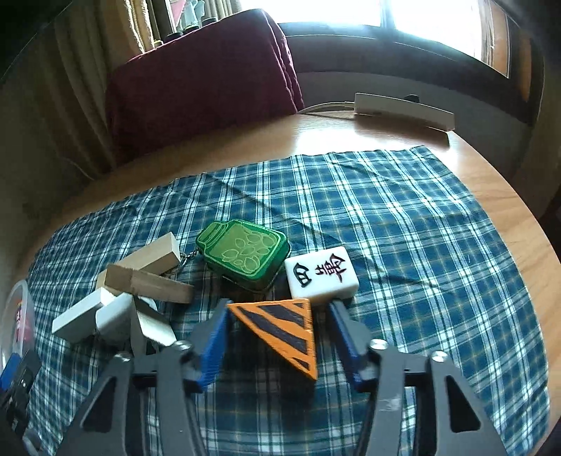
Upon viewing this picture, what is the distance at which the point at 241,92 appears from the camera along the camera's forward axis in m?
0.320

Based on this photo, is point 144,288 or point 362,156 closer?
point 144,288

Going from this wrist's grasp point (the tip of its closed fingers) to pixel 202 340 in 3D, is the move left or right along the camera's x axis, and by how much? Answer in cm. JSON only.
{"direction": "left", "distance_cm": 3.5}

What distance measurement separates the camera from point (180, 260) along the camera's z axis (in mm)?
161

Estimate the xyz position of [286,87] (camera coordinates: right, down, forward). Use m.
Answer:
(0.009, -0.288, 0.314)

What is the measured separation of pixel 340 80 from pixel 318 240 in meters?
0.542

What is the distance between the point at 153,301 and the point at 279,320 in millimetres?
102

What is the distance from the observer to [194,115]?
35.2 cm

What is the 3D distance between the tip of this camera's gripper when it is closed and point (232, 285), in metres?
0.039

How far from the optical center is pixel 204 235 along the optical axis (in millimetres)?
149

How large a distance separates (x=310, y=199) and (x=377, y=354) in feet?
0.480

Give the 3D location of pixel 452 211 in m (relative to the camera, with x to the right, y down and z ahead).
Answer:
(0.158, -0.032, 0.151)

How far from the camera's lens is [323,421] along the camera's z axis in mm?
85

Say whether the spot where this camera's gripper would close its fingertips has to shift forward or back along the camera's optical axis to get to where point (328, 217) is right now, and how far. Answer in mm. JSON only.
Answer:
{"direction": "forward", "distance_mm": 41}

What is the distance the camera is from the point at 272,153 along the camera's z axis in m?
0.252

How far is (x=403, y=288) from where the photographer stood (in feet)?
0.410

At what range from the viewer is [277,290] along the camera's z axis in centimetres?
13.8

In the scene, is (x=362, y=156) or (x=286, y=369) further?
(x=362, y=156)

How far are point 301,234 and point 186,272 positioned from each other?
93 millimetres

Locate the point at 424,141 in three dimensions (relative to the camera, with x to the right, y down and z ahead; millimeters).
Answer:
(215, -157, 244)

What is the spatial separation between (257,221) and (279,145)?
0.143 metres

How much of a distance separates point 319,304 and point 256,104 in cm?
37.5

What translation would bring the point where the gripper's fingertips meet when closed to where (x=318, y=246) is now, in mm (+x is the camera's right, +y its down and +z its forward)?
(25, -36, 24)

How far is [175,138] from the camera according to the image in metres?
0.386

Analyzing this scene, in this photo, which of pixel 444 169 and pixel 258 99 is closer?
pixel 444 169

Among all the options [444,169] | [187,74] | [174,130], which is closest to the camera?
[444,169]

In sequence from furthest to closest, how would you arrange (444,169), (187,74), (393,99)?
1. (187,74)
2. (393,99)
3. (444,169)
